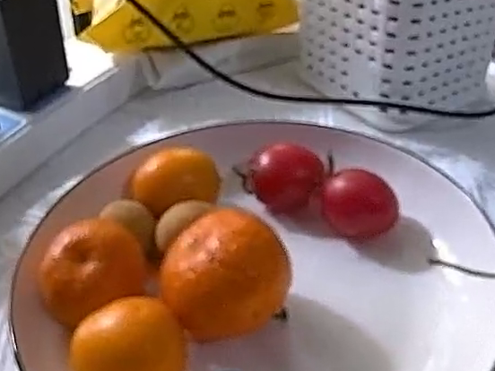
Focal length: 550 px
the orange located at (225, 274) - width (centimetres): 4.1
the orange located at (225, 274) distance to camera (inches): 6.6
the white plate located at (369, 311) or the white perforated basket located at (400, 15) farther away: white perforated basket
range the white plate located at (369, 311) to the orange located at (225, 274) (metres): 0.061
